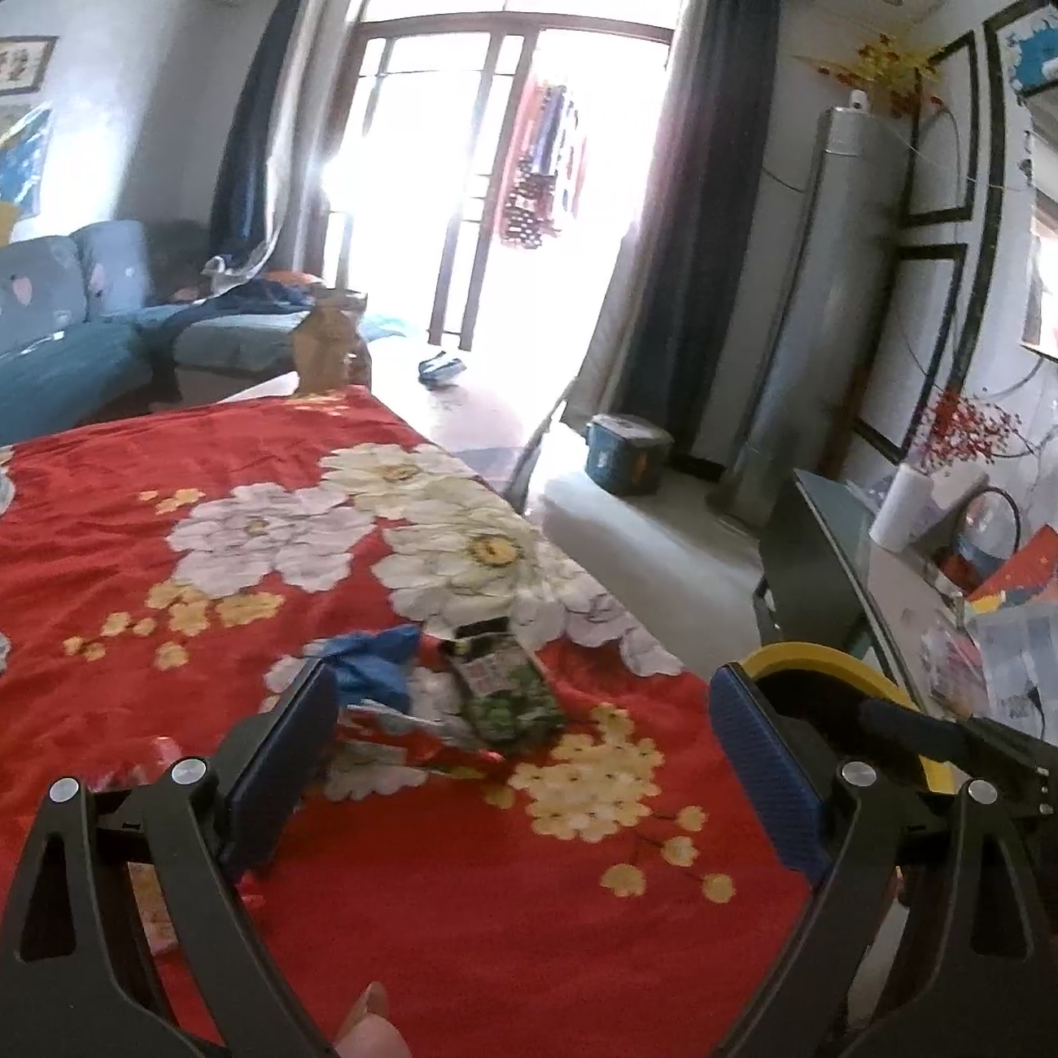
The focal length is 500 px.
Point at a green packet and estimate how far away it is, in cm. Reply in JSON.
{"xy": [512, 710], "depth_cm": 25.4}
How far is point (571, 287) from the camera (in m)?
2.57
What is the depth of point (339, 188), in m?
2.13
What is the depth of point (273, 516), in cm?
37.1
